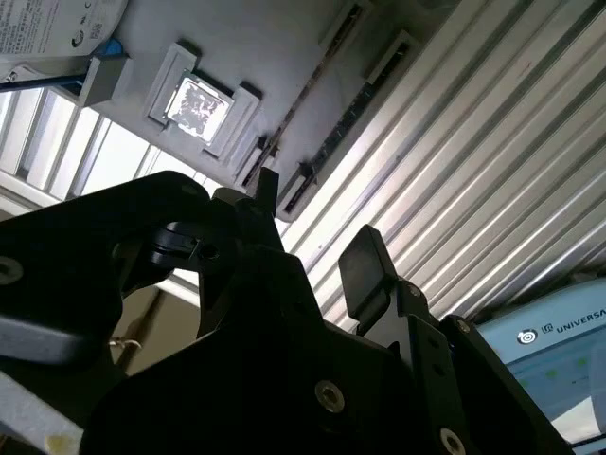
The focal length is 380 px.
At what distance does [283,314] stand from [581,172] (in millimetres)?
316

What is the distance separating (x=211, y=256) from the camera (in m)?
0.10

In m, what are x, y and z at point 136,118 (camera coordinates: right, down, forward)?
(-0.118, -0.077, 0.265)

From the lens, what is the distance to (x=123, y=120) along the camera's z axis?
0.27m

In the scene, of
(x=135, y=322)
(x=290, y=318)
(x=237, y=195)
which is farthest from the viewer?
(x=135, y=322)

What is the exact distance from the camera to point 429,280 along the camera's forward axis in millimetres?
341

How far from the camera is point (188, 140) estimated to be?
0.884 ft

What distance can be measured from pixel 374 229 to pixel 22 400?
0.12 metres

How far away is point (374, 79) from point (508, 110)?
0.11 meters

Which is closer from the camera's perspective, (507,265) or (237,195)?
(237,195)

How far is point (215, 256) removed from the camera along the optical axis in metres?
0.10

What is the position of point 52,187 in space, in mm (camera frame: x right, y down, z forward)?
(-201, -32, 299)

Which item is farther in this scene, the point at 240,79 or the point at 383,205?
the point at 383,205

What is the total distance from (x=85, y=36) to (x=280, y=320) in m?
0.22

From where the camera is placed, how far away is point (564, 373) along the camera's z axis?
0.35m

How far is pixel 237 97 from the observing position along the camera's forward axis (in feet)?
0.82

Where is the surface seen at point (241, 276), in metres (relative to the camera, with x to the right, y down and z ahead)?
(-0.015, 0.012, 0.094)

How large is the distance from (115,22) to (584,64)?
1.019ft

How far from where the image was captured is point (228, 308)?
0.300 ft

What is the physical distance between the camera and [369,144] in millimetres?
282

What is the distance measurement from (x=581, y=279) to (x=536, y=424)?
30.5 cm

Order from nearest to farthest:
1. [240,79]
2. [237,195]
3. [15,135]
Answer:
[237,195] → [240,79] → [15,135]

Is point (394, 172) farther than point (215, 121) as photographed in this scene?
Yes
